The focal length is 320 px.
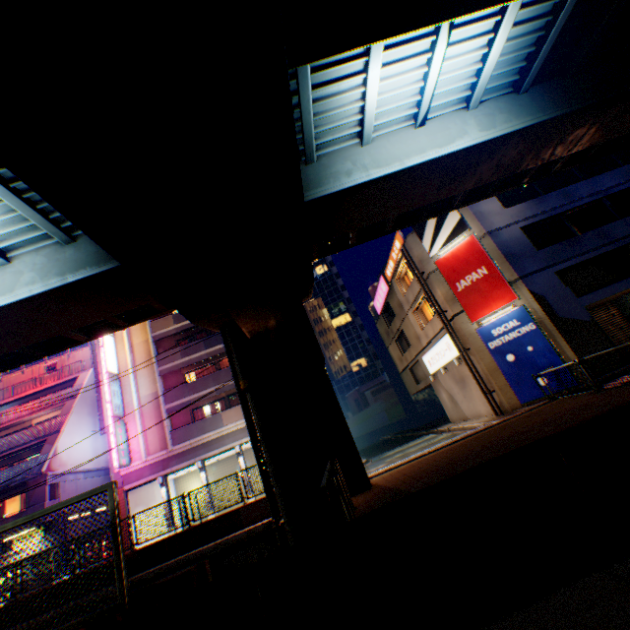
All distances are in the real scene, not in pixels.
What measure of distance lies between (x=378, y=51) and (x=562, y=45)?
6.46m

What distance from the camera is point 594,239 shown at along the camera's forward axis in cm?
1672

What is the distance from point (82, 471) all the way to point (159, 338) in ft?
39.9

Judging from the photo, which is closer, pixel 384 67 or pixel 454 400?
pixel 384 67

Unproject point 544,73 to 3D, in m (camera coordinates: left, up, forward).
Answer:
(-7.19, 7.56, 9.85)

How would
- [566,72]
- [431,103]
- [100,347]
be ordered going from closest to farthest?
[431,103] < [566,72] < [100,347]

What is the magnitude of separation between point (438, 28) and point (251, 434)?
12765 millimetres

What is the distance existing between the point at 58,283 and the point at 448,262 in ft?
59.1

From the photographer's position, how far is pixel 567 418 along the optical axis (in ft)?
27.9

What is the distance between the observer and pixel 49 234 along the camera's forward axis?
28.1 feet

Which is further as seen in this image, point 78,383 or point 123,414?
point 78,383

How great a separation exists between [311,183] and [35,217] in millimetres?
6888

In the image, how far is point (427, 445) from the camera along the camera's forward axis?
60.0 ft

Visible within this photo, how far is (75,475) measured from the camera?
2461 centimetres

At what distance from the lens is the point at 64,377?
31.4 meters

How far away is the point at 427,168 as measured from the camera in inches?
367

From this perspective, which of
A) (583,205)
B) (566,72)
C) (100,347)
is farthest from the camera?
(100,347)

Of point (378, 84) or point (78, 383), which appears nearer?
point (378, 84)

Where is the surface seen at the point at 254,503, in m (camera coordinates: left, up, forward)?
(2.39, -7.43, 12.41)

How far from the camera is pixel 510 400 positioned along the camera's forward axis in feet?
53.5

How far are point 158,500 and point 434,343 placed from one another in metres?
25.4

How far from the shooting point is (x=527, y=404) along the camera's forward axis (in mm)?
15984

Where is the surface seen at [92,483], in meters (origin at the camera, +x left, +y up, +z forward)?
(18.37, -13.91, 25.95)
